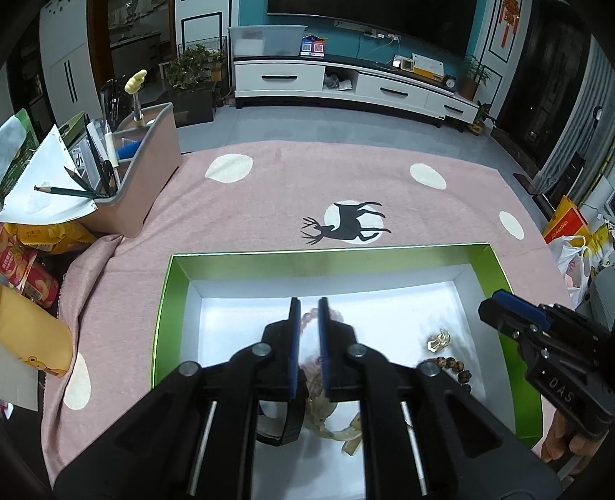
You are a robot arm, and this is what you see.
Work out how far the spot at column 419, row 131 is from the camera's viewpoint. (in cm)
154.0
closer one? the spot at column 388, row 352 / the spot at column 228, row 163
spot at column 388, row 352
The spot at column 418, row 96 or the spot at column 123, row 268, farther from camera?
spot at column 418, row 96
